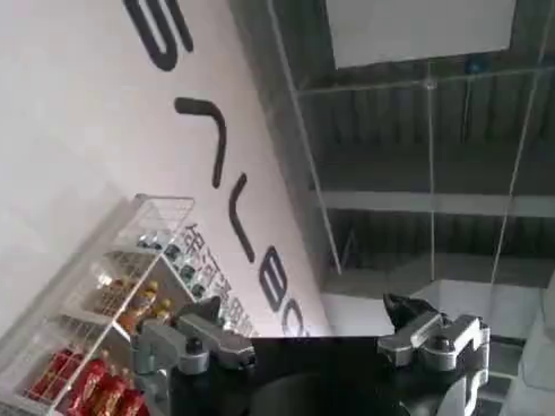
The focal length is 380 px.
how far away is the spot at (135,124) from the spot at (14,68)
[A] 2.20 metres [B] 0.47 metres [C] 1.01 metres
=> B
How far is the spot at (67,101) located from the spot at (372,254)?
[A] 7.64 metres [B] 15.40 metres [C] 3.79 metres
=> C
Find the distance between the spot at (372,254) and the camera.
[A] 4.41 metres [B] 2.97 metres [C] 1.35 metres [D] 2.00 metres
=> A
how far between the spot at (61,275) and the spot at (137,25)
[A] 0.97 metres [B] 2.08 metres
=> A
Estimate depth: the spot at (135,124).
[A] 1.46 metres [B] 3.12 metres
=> A
